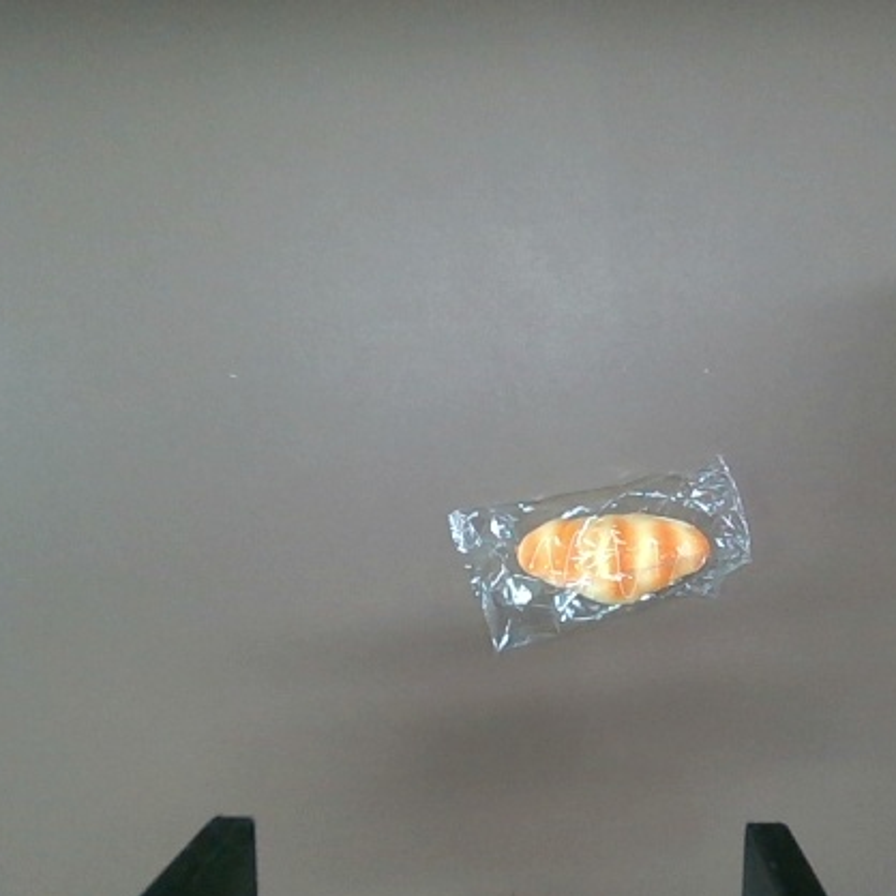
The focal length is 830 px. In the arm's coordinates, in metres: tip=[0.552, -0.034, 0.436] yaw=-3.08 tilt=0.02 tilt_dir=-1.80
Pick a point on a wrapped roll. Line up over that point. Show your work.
Wrapped roll: pixel (603, 554)
Going straight down, the gripper lands at: (531, 508)
Error right in the picture ≈ 0.050 m
Error up in the picture ≈ -0.030 m
Picture right, in the arm's axes = (cos(yaw), sin(yaw)) = (cos(-3.08), sin(-3.08)) = (-0.998, -0.062)
Picture up, in the arm's axes = (-sin(yaw), cos(yaw)) = (0.062, -0.998)
Move = error right × picture right + error up × picture up = 0.050 × (-0.998, -0.062) + (-0.030) × (0.062, -0.998) = (-0.052, 0.027) m
Goal = tip + move = (0.552, -0.034) + (-0.052, 0.027) = (0.500, -0.007) m
Distance to move = √((-0.052)² + 0.027²) = 0.059 m
Lined up before the move (within 0.02 m)? 0.059 ≥ 0.02, so no
